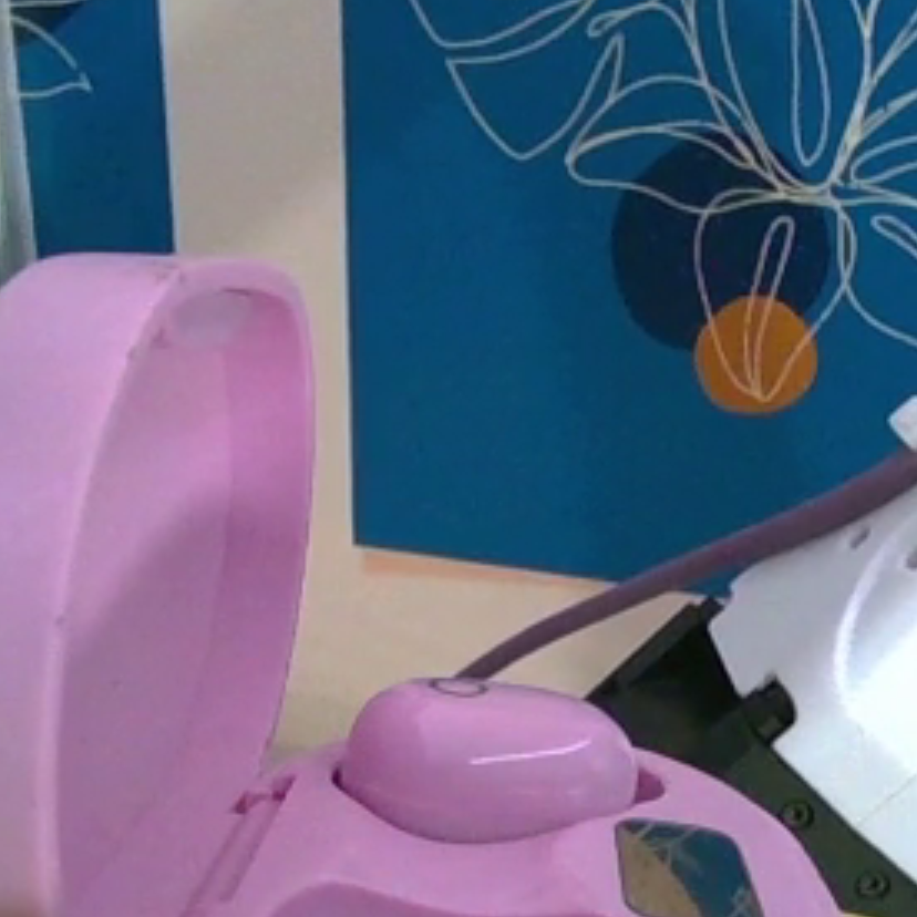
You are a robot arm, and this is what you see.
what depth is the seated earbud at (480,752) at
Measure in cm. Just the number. 8.6
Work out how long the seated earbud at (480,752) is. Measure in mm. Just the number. 20
